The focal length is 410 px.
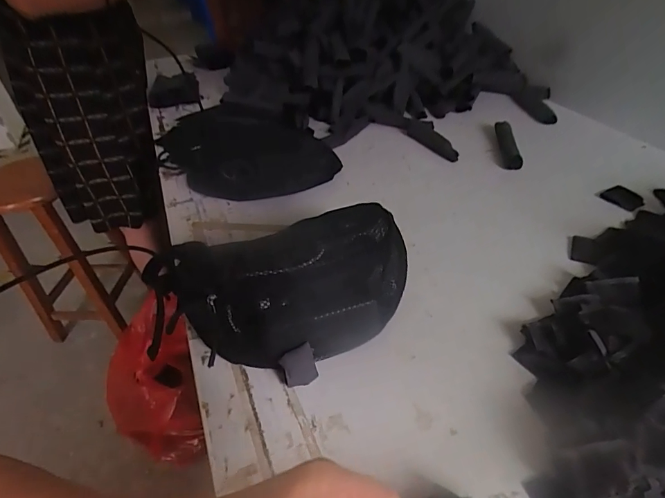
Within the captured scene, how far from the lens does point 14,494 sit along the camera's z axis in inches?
9.38

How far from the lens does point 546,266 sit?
1.780 ft

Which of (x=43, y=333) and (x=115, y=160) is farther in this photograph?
(x=43, y=333)

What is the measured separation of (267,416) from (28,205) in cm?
116.2

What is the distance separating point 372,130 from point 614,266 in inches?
21.74

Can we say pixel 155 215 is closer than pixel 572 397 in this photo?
No

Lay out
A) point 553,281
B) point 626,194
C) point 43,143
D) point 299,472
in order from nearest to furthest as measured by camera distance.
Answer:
point 299,472 → point 553,281 → point 626,194 → point 43,143

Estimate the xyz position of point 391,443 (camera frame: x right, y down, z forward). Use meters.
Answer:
(0.055, 0.181, 0.384)

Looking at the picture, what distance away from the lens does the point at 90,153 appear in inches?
43.15

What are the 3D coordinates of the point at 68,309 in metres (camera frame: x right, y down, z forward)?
(-0.968, 0.223, 1.513)

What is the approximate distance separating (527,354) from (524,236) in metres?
0.213

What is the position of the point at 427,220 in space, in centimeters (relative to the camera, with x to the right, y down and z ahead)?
(15.0, -4.5, 65.1)

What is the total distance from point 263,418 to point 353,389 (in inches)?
3.79

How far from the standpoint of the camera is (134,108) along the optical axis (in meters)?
1.161

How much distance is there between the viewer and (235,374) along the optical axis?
0.454 meters

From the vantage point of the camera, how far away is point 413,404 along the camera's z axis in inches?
16.28

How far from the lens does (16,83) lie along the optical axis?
1035 mm

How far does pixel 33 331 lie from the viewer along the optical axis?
163.3 centimetres

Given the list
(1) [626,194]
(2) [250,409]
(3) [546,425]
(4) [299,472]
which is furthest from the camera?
(1) [626,194]

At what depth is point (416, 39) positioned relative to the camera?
983 mm

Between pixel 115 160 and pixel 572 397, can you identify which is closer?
pixel 572 397

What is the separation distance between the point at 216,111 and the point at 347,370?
732mm

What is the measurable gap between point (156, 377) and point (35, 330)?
97.0 centimetres
